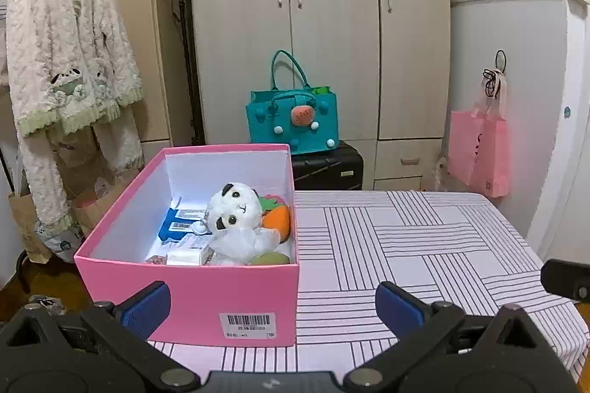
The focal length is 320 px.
Width-wise, the panda plush @ x=235, y=207 comes in at 0.067 m.
From the orange plush @ x=276, y=218 to the panda plush @ x=235, y=207 it is 0.070 m.
Measured in 3D, the distance from the striped table cover @ x=441, y=245 to the pink bag @ x=479, y=133 is 0.760 m.
The depth at the pink bag @ x=479, y=133 is 0.926 m.
The z-distance from the camera to the pink box @ x=219, y=296 is 0.255 m.
